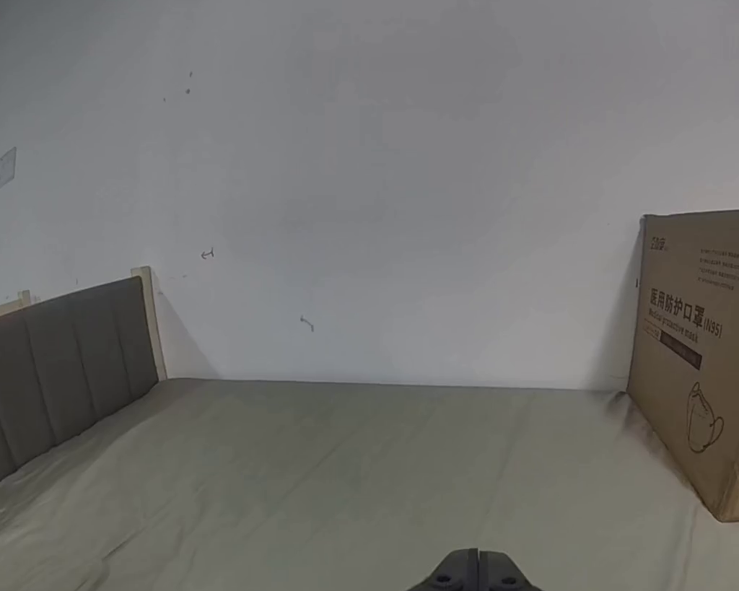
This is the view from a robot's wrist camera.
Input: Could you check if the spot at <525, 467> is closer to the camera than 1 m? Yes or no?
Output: Yes
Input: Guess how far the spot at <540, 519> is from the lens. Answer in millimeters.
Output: 497 mm
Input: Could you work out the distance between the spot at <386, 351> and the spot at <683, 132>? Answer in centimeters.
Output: 103.1 cm
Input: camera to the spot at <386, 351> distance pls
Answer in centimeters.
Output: 115.1 cm
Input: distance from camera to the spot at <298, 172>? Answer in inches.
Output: 45.3 in
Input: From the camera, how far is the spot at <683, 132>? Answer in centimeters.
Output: 83.7 cm
